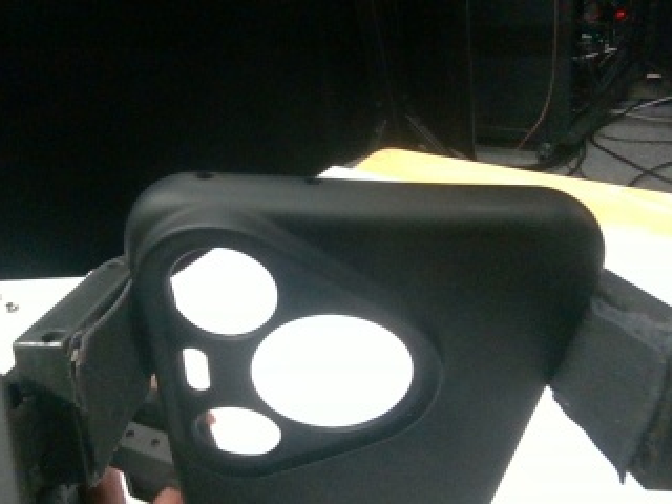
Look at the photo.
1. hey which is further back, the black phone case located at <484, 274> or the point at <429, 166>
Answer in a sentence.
Comparing the point at <429, 166> and the black phone case located at <484, 274>, the more distant object is the point at <429, 166>.
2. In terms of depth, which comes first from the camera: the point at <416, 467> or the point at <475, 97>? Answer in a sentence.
Checking the point at <416, 467> against the point at <475, 97>, the one with less depth is the point at <416, 467>.
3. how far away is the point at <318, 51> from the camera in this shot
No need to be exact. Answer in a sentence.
The point at <318, 51> lies at roughly 134 centimeters from the camera.
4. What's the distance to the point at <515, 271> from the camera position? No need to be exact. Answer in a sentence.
The range from the camera to the point at <515, 271> is 8 centimeters.
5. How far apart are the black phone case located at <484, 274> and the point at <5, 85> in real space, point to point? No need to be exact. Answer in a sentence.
The distance separating the black phone case located at <484, 274> and the point at <5, 85> is roughly 97 centimeters.
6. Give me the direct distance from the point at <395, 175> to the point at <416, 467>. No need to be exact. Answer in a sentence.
The point at <416, 467> lies at a distance from the point at <395, 175> of about 53 centimeters.
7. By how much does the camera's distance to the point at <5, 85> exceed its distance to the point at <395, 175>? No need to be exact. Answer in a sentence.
How much farther the point at <5, 85> is than the point at <395, 175> from the camera: 16 centimeters.
